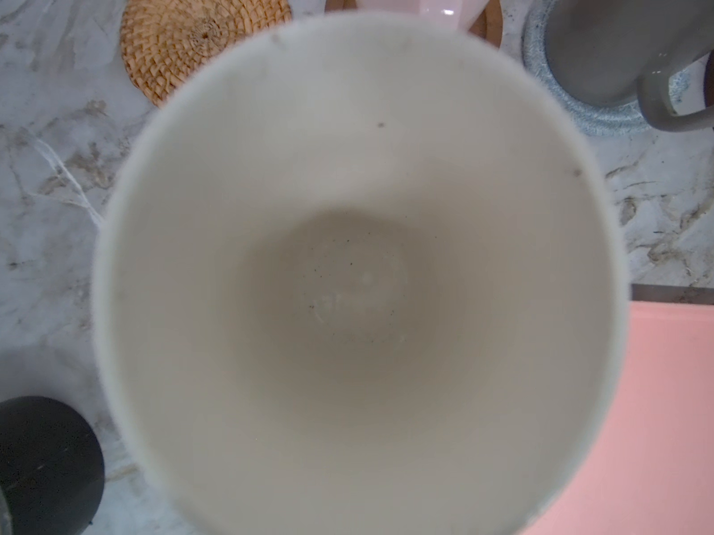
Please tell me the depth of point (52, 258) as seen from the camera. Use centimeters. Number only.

19

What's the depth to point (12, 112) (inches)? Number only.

8

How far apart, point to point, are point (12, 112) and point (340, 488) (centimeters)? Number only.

29

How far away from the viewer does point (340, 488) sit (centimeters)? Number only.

6

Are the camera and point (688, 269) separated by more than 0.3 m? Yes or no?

no

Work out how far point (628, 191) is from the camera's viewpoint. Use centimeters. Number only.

20

